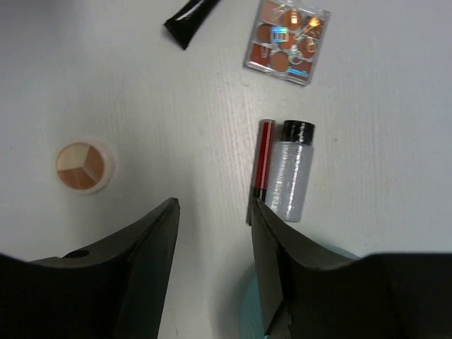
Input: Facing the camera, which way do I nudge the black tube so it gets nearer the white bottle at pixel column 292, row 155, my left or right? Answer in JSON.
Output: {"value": "left"}
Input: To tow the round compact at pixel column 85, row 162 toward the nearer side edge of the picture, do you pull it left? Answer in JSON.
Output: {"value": "yes"}
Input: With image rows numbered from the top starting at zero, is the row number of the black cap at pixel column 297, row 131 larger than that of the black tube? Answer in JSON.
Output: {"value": "yes"}
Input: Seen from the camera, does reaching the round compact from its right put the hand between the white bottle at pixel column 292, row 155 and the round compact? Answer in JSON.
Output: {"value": "yes"}
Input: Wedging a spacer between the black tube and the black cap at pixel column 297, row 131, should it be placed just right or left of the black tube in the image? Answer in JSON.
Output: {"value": "right"}
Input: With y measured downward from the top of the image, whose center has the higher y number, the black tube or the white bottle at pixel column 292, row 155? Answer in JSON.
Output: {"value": "the white bottle"}
